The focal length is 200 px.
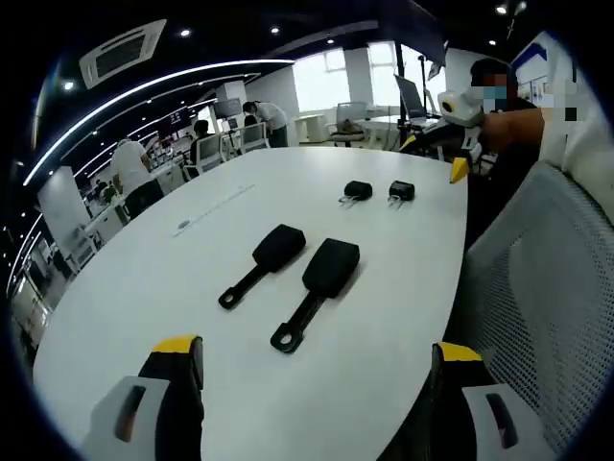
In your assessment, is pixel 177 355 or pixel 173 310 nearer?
pixel 177 355

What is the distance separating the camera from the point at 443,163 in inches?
20.90

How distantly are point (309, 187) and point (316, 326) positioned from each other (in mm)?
351

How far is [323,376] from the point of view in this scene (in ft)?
0.514

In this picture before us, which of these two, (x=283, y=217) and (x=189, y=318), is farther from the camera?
(x=283, y=217)

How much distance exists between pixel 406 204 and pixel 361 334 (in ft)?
0.909

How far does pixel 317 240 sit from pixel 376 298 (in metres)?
0.134

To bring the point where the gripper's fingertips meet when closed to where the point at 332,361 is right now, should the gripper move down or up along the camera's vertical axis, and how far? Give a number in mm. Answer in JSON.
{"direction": "down", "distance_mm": 50}

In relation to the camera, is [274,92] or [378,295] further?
[274,92]

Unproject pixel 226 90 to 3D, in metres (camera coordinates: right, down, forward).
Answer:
(-2.058, -3.573, 3.361)

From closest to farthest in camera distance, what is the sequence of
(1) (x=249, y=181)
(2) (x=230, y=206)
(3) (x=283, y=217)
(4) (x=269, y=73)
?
(3) (x=283, y=217), (2) (x=230, y=206), (1) (x=249, y=181), (4) (x=269, y=73)

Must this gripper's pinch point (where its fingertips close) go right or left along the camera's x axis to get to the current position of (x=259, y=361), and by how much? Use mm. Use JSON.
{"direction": "left", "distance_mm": 59}

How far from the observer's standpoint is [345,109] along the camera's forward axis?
95.45 inches

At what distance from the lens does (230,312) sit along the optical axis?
225mm

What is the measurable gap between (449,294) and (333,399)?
174 mm

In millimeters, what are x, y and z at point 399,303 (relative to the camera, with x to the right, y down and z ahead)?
(93, 65, 207)

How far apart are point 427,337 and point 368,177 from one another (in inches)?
16.11

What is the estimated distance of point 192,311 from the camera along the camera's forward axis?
228 mm

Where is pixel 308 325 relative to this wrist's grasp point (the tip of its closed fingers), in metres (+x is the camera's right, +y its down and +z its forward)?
(-0.011, 0.025, 0.088)

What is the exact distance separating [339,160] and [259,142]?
93.08 inches

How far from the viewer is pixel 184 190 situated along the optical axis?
0.698m

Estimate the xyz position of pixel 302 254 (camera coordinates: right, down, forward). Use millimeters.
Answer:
(-19, 13, 294)

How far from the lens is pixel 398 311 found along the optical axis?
0.655 feet

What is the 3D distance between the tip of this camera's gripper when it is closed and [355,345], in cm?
8.2

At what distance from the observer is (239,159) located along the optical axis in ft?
2.958

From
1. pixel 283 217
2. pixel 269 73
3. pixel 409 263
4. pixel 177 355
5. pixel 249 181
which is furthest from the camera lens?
pixel 269 73

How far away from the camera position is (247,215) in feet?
1.343
